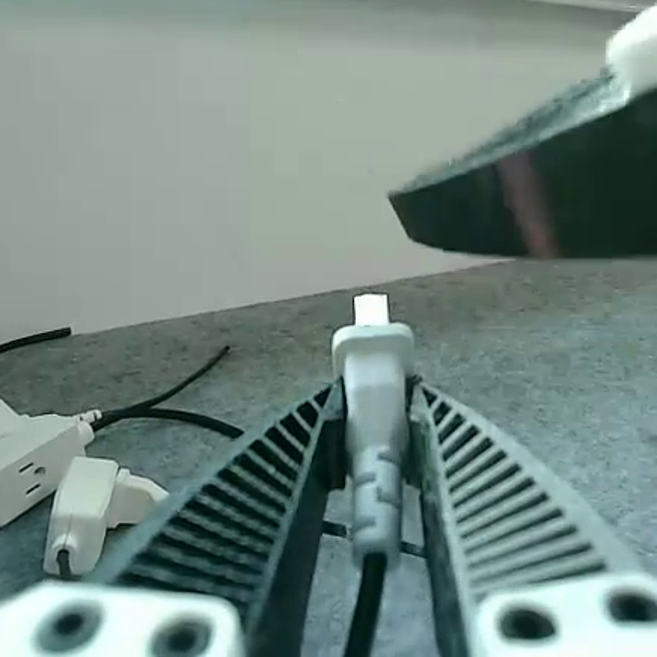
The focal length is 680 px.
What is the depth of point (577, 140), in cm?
9.8
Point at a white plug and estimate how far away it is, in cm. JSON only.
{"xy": [101, 498], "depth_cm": 28.2}
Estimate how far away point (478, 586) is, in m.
0.078
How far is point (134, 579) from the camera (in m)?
0.079
